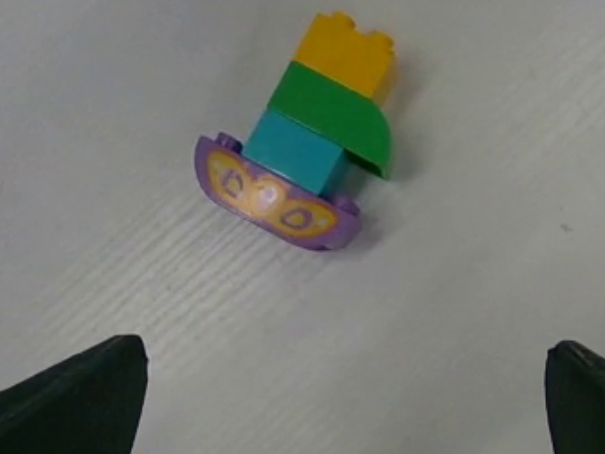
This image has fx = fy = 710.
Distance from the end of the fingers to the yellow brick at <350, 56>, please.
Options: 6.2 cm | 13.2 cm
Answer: 13.2 cm
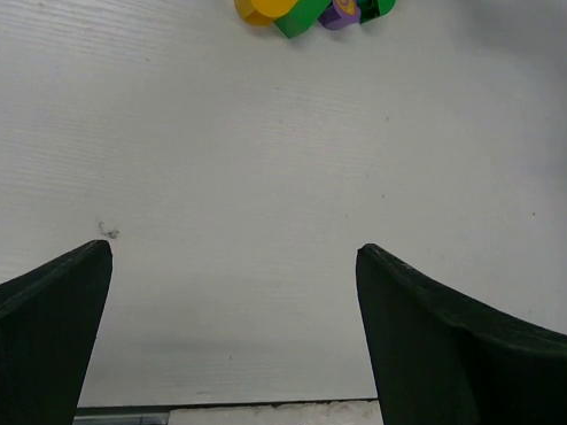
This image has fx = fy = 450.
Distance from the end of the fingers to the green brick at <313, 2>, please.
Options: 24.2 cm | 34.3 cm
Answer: 24.2 cm
